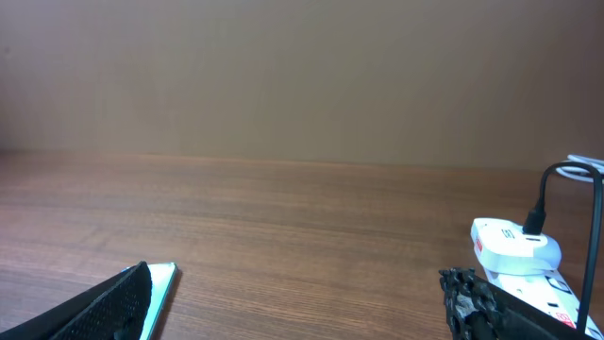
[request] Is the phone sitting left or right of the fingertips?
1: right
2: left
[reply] 2
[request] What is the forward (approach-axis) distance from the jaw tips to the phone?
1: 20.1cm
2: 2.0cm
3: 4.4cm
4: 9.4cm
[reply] 1
